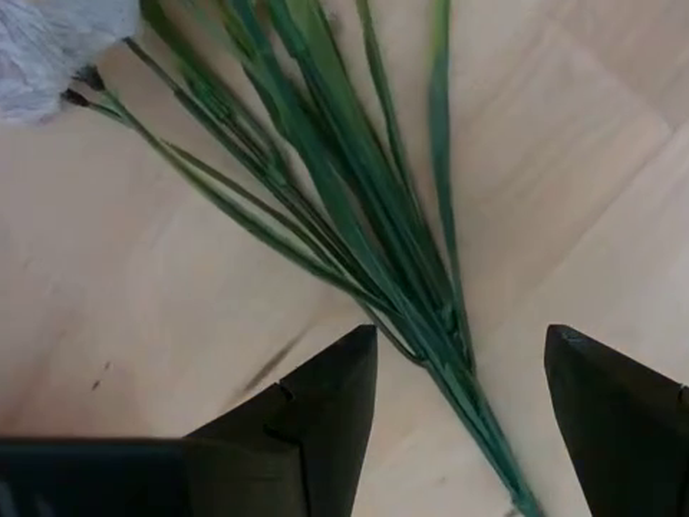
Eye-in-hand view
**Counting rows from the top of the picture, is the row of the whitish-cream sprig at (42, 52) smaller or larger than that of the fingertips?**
Smaller

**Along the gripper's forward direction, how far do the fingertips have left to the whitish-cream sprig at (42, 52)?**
33 millimetres

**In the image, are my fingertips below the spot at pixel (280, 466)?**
No

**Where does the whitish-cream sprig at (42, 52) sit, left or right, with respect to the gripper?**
Left

